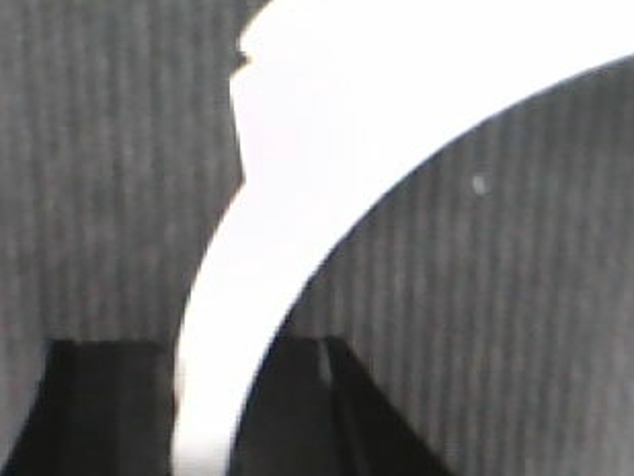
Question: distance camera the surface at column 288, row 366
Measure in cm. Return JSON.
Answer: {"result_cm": 11.1}

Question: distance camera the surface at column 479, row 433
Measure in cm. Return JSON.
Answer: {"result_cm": 13.6}

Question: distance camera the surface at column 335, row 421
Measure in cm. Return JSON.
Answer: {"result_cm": 10.2}

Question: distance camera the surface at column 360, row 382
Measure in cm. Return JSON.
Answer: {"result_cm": 10.7}

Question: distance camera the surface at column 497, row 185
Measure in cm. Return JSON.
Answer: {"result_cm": 12.3}

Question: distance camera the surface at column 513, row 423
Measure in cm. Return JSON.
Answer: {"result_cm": 13.6}

